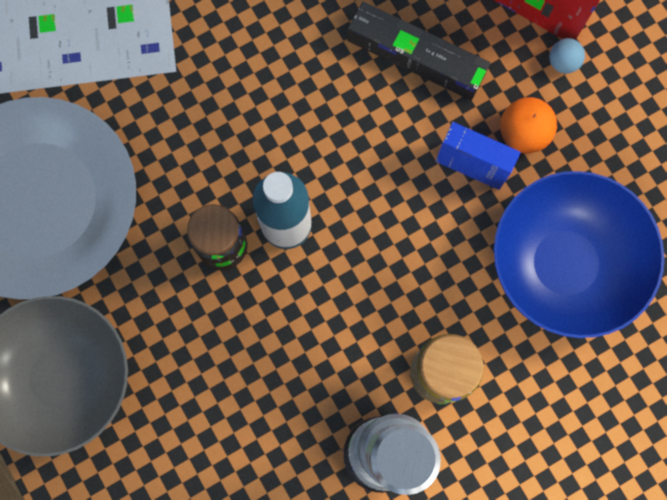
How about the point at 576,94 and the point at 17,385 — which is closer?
the point at 17,385

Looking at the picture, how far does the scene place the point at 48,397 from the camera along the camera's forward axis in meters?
1.13

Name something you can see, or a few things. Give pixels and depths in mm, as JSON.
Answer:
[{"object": "jar", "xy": [447, 369], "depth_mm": 1021}, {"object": "bottle", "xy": [283, 210], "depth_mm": 1019}]

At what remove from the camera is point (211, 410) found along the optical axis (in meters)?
1.13

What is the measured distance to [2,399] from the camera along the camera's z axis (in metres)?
1.12

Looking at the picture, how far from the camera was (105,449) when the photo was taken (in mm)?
1122

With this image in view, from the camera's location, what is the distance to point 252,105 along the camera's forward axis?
1203mm

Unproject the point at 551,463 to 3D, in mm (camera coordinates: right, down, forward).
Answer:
(254, 249, 1119)

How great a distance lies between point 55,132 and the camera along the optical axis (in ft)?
3.90

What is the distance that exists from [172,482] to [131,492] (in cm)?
4.8

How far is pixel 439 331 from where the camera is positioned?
1.15 metres

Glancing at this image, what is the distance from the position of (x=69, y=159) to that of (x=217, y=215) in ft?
0.79

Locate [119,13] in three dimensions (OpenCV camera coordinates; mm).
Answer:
(-273, -302, 1227)

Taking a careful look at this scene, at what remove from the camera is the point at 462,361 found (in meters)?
1.02

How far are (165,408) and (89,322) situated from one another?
135 mm

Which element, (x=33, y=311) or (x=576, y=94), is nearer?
(x=33, y=311)

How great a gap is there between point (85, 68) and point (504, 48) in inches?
20.88
